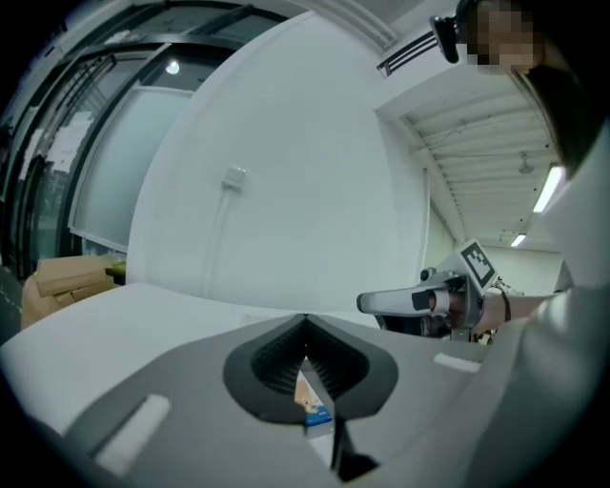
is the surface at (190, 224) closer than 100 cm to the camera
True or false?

true

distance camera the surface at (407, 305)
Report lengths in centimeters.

12.4 cm

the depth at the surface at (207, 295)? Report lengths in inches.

20.6 in

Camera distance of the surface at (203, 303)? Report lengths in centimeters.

43.5 cm

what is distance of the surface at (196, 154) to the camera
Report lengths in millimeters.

468 mm

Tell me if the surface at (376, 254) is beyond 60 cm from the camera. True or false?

true

